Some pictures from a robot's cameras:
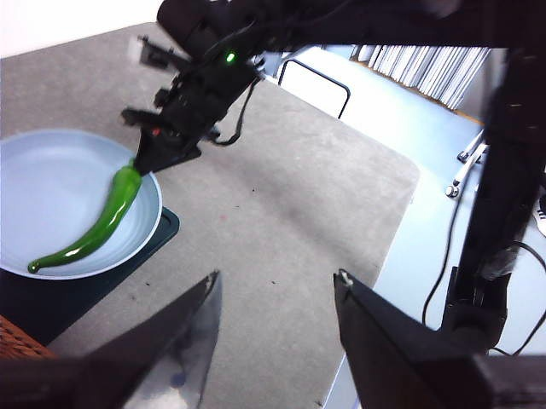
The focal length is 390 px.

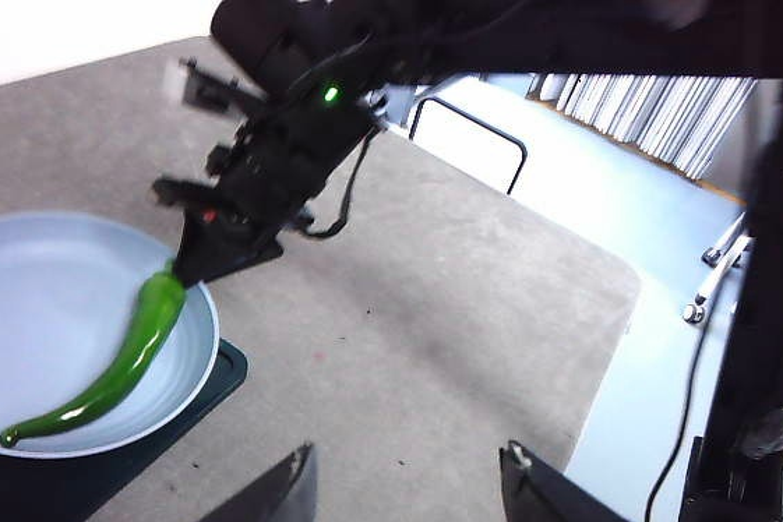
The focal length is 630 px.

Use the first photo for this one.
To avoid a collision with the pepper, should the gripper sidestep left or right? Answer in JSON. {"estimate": "right"}
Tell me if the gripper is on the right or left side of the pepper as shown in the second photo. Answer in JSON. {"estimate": "right"}
